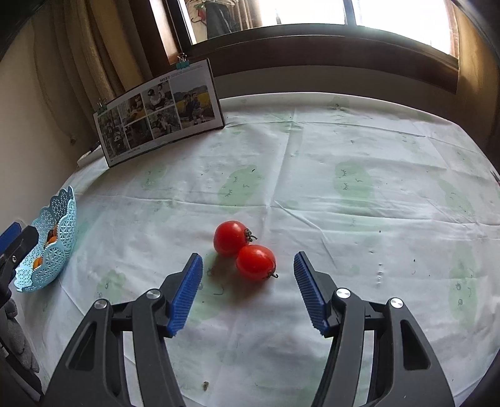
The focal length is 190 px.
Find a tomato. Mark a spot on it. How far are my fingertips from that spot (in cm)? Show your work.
Where the fingertips would meet: pixel (249, 260), depth ≈ 12.9 cm
Tomato: pixel (256, 262), depth ≈ 12.7 cm
Forward = object depth - fingertip depth = 12.7 - 12.9 = -0.2 cm
Right of the fingertips ≈ 0.4 cm
Down from the fingertips ≈ 0.1 cm
Total distance = sqrt(forward^2 + right^2 + down^2) = sqrt((-0.2)^2 + 0.4^2 + 0.1^2) = 0.5 cm
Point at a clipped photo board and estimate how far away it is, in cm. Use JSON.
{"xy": [176, 106], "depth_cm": 31.5}
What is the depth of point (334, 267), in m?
0.129
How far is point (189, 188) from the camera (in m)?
0.230
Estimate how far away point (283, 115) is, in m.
0.319
